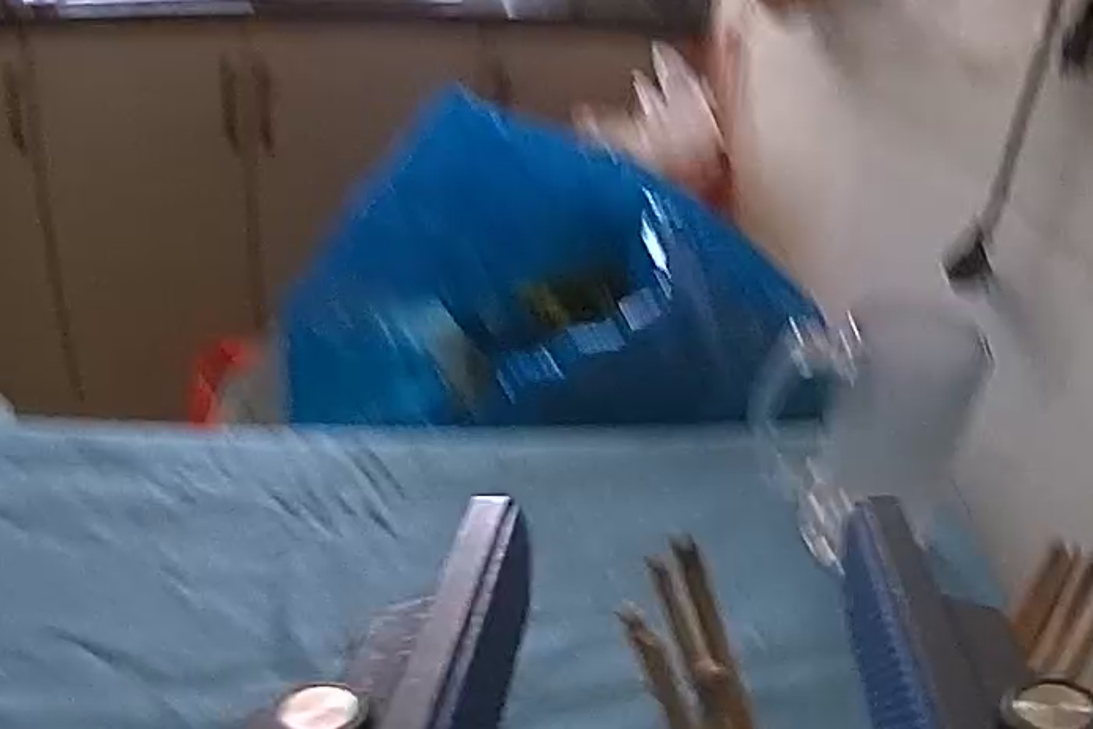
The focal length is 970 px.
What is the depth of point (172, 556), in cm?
47.0
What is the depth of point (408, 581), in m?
0.498
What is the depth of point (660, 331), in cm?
71.0
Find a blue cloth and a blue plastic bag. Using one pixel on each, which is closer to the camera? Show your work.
Blue cloth: pixel (107, 595), depth ≈ 43.2 cm
Blue plastic bag: pixel (509, 276), depth ≈ 88.0 cm
Compare the depths: 43.2 < 88.0
Closer: blue cloth
